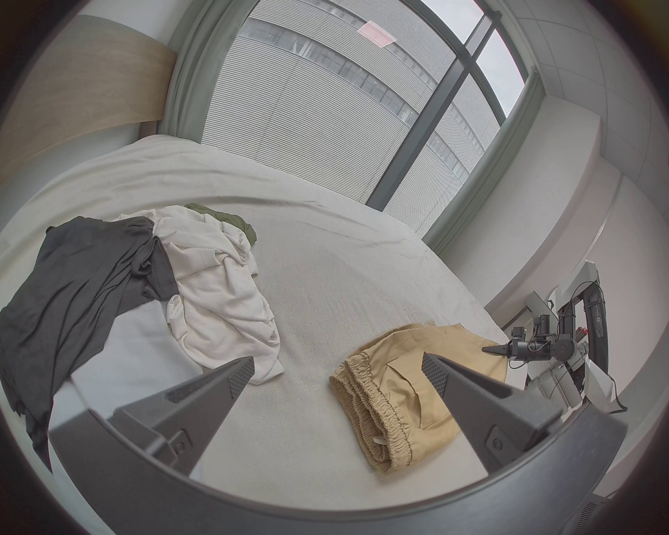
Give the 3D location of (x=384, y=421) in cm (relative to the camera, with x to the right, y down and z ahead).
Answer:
(5.7, 17.6, 16.4)

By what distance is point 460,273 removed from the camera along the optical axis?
167.7 cm

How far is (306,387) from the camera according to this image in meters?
0.201

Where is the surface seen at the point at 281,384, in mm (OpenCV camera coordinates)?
(-64, 140, 190)

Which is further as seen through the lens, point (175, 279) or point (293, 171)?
point (293, 171)

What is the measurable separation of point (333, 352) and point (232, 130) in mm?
1228

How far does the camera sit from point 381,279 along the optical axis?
500mm

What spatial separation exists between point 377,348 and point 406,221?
1.553 m

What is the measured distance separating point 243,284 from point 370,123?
1.331 metres

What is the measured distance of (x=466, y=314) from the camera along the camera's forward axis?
644mm

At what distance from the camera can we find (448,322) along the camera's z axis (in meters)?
0.499

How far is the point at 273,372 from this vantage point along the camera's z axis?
192 millimetres

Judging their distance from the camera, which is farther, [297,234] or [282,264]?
[297,234]

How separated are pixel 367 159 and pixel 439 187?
2.468 feet

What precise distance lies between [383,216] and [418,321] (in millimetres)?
1007

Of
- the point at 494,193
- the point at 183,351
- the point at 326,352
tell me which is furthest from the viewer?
the point at 494,193

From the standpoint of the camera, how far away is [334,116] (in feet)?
3.039

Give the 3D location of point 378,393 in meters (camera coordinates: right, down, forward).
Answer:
(0.057, 0.161, 0.199)

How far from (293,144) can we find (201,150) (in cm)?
54.4

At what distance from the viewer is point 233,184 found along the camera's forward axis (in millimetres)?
503

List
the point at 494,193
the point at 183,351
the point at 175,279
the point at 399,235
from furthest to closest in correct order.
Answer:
the point at 494,193 > the point at 399,235 > the point at 175,279 > the point at 183,351

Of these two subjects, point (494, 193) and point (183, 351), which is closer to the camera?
point (183, 351)

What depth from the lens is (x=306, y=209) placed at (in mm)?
614
